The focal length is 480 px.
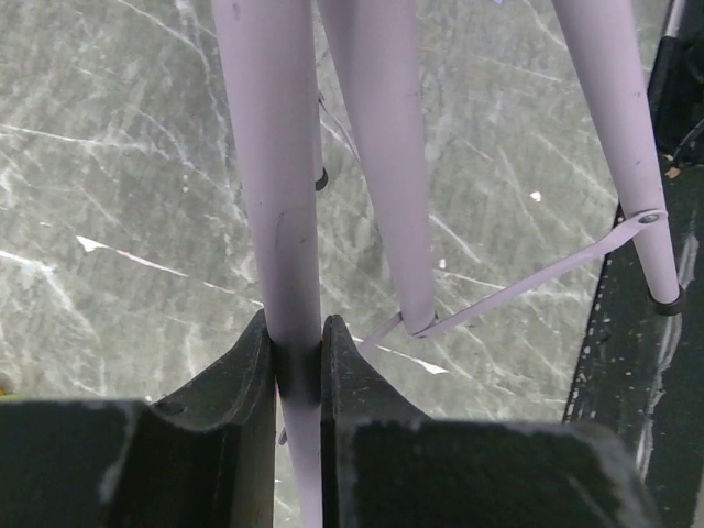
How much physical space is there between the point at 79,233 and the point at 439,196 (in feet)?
1.005

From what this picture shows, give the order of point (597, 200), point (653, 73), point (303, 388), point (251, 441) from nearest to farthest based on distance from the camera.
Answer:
point (251, 441) → point (303, 388) → point (597, 200) → point (653, 73)

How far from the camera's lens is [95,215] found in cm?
38.5

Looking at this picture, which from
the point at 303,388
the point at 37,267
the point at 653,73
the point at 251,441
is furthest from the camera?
the point at 653,73

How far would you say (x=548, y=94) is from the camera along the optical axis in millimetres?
448

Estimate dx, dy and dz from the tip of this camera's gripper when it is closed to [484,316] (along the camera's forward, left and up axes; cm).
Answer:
(25.7, -12.5, -2.6)

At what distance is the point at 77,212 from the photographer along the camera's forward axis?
0.384m

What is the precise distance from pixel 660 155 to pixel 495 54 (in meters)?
0.178

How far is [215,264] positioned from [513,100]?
30.6 centimetres

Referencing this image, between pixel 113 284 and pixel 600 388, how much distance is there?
1.350 ft

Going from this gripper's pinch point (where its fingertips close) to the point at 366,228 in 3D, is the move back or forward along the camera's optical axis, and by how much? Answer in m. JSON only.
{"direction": "forward", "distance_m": 0.259}

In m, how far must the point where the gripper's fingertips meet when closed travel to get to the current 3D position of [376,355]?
0.251

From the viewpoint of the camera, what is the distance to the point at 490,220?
421 millimetres

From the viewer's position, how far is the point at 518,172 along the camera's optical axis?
43.2 cm

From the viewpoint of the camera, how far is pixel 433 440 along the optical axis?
0.109 feet

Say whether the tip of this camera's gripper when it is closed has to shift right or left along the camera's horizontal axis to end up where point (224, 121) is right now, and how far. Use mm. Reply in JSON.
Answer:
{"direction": "left", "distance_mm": 98}

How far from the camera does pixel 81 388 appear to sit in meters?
0.361

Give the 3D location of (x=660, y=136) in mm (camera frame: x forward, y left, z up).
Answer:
(443, -279, 115)

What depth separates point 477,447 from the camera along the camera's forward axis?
3.3cm

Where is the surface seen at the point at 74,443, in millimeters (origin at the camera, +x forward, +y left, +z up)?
(31, 19, -12)

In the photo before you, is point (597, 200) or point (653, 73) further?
point (653, 73)

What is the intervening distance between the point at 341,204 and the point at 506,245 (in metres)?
0.147

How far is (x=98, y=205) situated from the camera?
0.387 metres

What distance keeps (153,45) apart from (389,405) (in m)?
0.443

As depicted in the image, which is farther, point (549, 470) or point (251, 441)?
point (251, 441)

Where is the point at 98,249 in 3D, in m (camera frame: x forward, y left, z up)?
(0.381, 0.210, 0.012)
